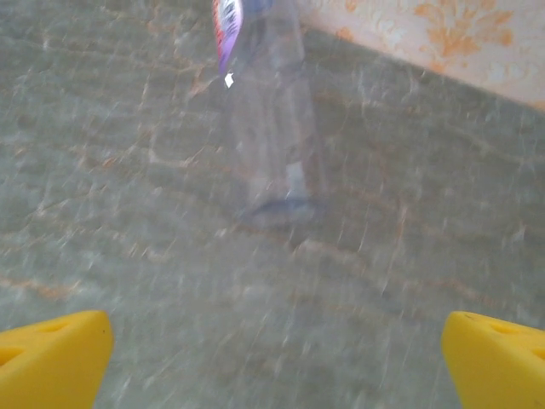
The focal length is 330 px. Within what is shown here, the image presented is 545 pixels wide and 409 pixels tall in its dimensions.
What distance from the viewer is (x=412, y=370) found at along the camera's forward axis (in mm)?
176

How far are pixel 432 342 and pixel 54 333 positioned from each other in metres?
0.18

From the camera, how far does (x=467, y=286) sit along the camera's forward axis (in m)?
0.19

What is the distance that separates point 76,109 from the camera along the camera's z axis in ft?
0.80

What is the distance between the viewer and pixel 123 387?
7.14 inches

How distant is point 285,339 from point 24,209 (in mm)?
190

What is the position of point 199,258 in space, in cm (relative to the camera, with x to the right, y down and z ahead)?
(-4.6, 3.4, 20.1)

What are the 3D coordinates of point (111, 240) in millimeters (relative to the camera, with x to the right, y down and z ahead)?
(-104, 25, 209)

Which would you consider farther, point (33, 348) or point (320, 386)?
point (320, 386)

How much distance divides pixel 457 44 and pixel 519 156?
82mm

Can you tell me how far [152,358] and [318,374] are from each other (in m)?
0.09

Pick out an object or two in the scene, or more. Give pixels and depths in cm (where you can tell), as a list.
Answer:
- veined stone table [111, 221]: 21.3 cm
- clear smooth plastic bottle [271, 136]

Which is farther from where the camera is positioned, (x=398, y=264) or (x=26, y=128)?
(x=26, y=128)

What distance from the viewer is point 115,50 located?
25.8 cm

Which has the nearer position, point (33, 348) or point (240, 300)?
point (33, 348)

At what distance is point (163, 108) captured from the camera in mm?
237

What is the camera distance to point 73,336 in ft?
0.25

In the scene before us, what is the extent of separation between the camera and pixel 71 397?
0.08 m
